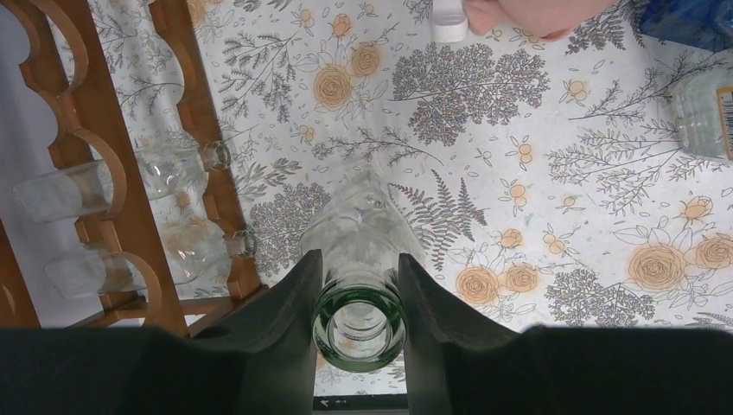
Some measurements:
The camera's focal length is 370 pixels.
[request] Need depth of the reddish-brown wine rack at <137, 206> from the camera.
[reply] approx. 12 in
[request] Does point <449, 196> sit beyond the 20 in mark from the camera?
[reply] nope
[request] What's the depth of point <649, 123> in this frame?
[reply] approx. 11 in
